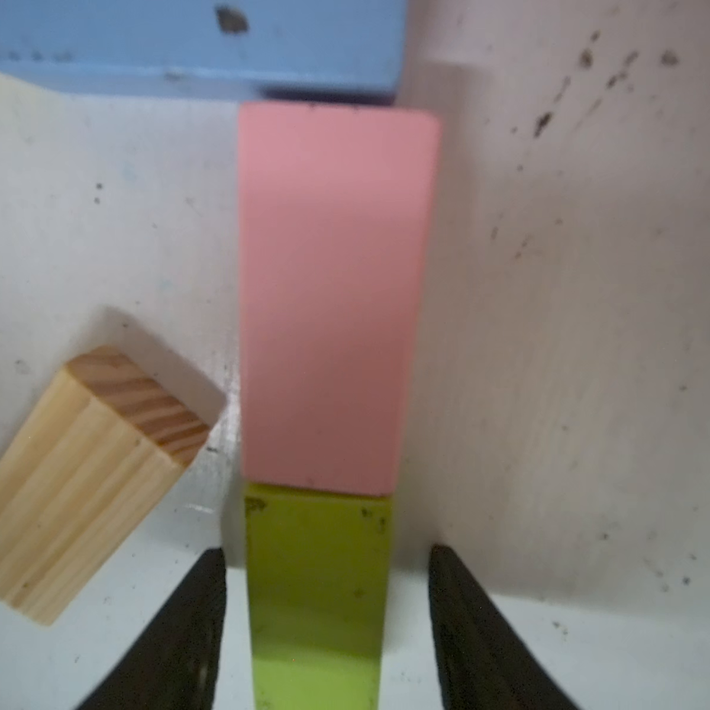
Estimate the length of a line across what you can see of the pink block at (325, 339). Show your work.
True size: about 5.9 cm
Edges: (316, 488), (341, 106)
Apparent size = sqrt((341 - 316)^2 + (488 - 106)^2) = 383 px
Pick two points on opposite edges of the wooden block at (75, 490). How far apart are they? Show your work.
True size: about 2.9 cm
Edges: (13, 441), (129, 532)
Apparent size = sqrt((129 - 13)^2 + (532 - 441)^2) = 147 px
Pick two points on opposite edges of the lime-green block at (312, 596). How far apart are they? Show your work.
True size: about 2.8 cm
Edges: (248, 596), (386, 596)
Apparent size = 386 - 248 = 138 px
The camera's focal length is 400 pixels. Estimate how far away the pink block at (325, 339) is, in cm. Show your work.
Distance from the camera = focal length * true size / apparent size = 400 * 5.9 / 383 = 6.2 cm
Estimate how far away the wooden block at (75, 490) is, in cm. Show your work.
Distance from the camera = focal length * true size / apparent size = 400 * 2.9 / 147 = 7.9 cm
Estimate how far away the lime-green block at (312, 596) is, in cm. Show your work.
Distance from the camera = focal length * true size / apparent size = 400 * 2.8 / 138 = 8.1 cm
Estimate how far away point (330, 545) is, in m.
0.077
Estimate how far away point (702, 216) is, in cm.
7.2
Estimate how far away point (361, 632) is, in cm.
8.3
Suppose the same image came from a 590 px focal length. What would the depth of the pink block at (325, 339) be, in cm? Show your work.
Distance from the camera = focal length * true size / apparent size = 590 * 5.9 / 383 = 9.1 cm
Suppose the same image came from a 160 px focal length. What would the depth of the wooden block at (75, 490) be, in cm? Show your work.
Distance from the camera = focal length * true size / apparent size = 160 * 2.9 / 147 = 3.2 cm
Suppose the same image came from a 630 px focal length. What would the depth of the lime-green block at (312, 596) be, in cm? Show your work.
Distance from the camera = focal length * true size / apparent size = 630 * 2.8 / 138 = 12.8 cm
